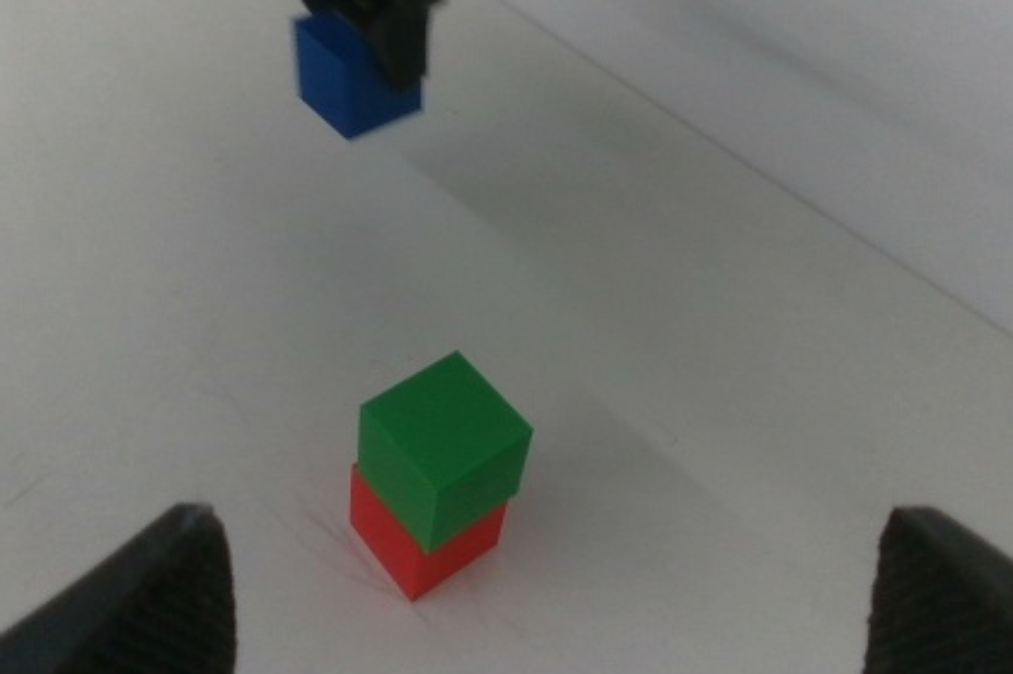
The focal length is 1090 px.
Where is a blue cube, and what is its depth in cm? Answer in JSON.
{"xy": [342, 85], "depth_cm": 55.6}
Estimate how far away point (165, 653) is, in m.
0.10
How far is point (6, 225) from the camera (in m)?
0.60
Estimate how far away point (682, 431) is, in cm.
56.6
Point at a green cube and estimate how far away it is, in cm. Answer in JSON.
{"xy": [443, 431], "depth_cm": 42.5}
